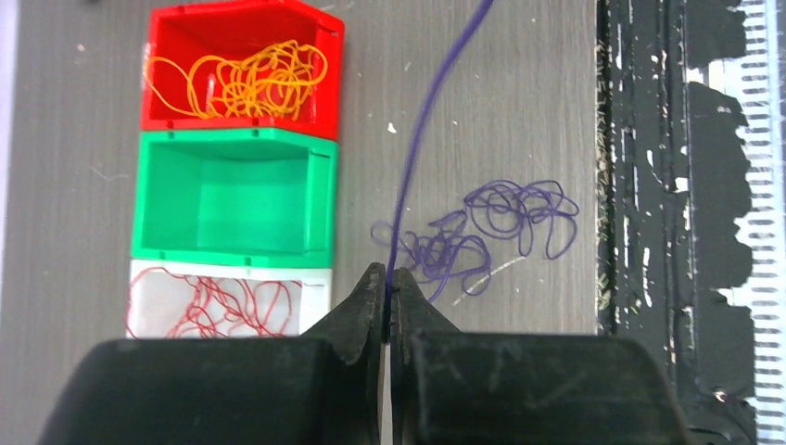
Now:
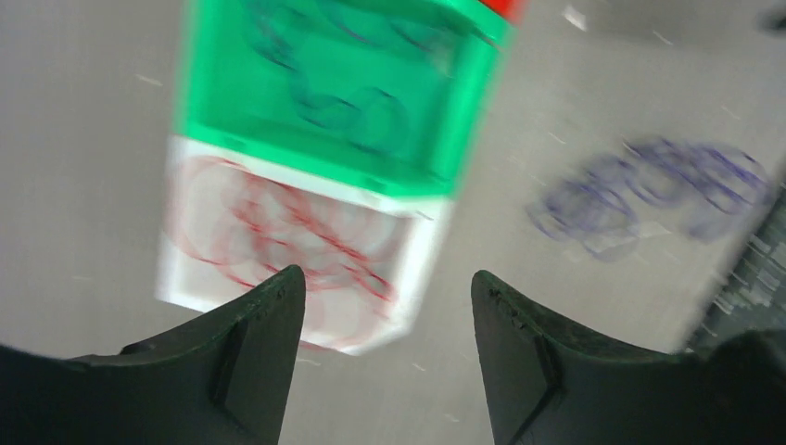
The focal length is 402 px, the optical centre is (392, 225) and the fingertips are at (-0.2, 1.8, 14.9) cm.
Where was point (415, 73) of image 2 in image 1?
[295, 191]
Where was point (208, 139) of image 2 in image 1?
[145, 256]
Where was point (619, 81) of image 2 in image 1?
[435, 156]
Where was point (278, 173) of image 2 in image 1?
[188, 268]
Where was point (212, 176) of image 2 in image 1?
[149, 279]
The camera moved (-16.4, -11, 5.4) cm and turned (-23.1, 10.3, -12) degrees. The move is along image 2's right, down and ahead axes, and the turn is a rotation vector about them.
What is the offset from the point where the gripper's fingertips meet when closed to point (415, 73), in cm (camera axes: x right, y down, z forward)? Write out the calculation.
In image 1: (295, 191)
Lens distortion: small
Without the rotation = (295, 191) rotated by (23.1, -10.3, 12) degrees = (224, -30)
Parallax in x = 224 − 415 = -191 px
Pixels from centre = 224 − 392 = -168 px
Depth = (focal length × move right − pixels from centre × move ahead) / parallax = (402 × (-16.4) − (-168) × 5.4) / (-191) = (-6592.8 − (-907.2)) / (-191) = -5685.6 / (-191) = 29.8 cm
Right of the camera = (x − centre x) × depth / focal length = (415 − 392) × 29.8 / 402 = 1.7 cm
Down from the camera = (y − centre y) × depth / focal length = (73 − 225) × 29.8 / 402 = -11.3 cm
Offset = (right, down, depth) − fingertips = (1.7, -11.3, 29.8) − (-0.2, 1.8, 14.9) = (1.9, -13.1, 14.9) cm
Between the fingers? no
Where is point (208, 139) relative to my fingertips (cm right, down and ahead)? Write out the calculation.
In image 1: (145, 256)
Lens distortion: small
Without the rotation = (145, 256) rotated by (23.1, -10.3, 12) degrees = (20, 5)
Parallax in x = 20 − 208 = -188 px
Pixels from centre = 20 − 392 = -372 px
Depth = (focal length × move right − pixels from centre × move ahead) / parallax = (402 × (-16.4) − (-372) × 5.4) / (-188) = (-6592.8 − (-2008.8)) / (-188) = -4584 / (-188) = 24.4 cm
Right of the camera = (x − centre x) × depth / focal length = (208 − 392) × 24.4 / 402 = -11.2 cm
Down from the camera = (y − centre y) × depth / focal length = (139 − 225) × 24.4 / 402 = -5.2 cm
Offset = (right, down, depth) − fingertips = (-11.2, -5.2, 24.4) − (-0.2, 1.8, 14.9) = (-11.0, -7.0, 9.5) cm
Between the fingers? no
